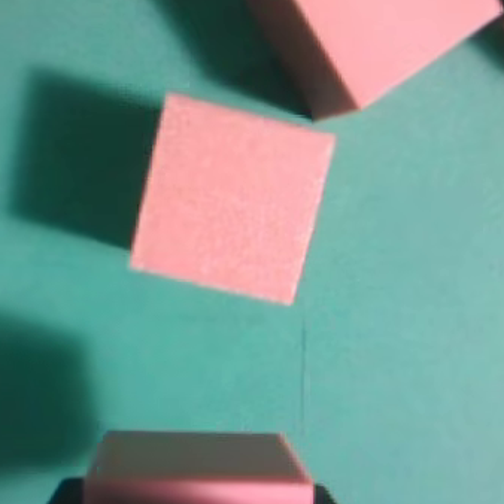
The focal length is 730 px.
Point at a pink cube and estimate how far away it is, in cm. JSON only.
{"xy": [237, 176], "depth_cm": 12.8}
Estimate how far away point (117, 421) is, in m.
0.164
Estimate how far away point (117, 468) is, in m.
0.100
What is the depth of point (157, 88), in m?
0.152
